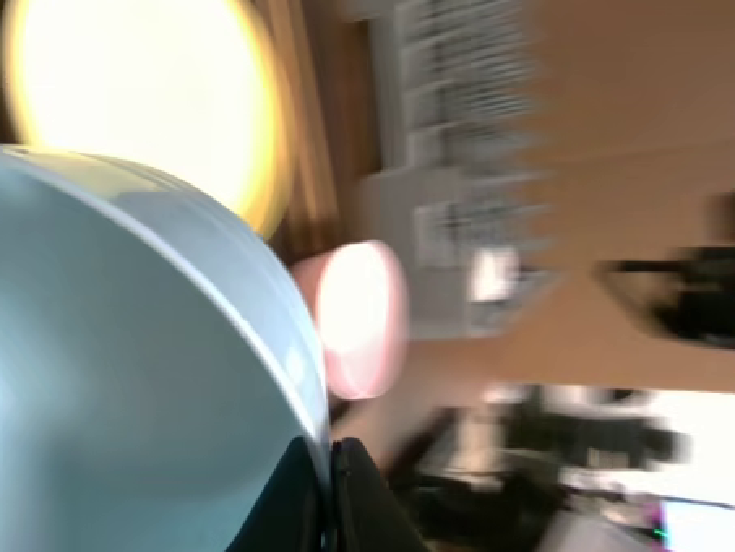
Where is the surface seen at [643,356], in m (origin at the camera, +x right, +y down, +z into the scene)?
(0.468, 0.137, 0.942)

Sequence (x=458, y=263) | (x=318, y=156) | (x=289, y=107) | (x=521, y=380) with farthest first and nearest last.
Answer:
(x=521, y=380) → (x=458, y=263) → (x=318, y=156) → (x=289, y=107)

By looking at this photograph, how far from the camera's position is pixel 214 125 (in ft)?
1.08

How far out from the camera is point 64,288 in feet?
0.40

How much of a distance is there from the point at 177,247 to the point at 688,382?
3.367 ft

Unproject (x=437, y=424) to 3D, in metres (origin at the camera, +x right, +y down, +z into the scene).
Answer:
(0.086, 0.187, 0.676)

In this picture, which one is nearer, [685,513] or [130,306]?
[130,306]

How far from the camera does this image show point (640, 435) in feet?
8.36

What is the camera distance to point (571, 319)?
985 millimetres

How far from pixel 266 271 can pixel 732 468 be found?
3.37m

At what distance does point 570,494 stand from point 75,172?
0.52 meters

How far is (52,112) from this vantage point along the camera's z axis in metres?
0.23

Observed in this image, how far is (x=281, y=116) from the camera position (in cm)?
39.6

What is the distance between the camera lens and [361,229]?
1.688ft

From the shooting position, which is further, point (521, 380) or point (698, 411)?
point (698, 411)

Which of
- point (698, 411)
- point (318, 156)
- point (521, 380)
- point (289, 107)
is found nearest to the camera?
point (289, 107)

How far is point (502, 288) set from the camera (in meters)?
0.59

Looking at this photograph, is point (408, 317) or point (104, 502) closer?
point (104, 502)

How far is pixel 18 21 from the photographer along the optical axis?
0.20 metres

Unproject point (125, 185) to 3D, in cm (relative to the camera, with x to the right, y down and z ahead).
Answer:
(-3.9, -1.4, 8.1)

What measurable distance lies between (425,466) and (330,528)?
56.8 centimetres

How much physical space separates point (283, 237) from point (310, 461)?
0.32 m

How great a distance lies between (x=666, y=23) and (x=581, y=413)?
197.3 cm
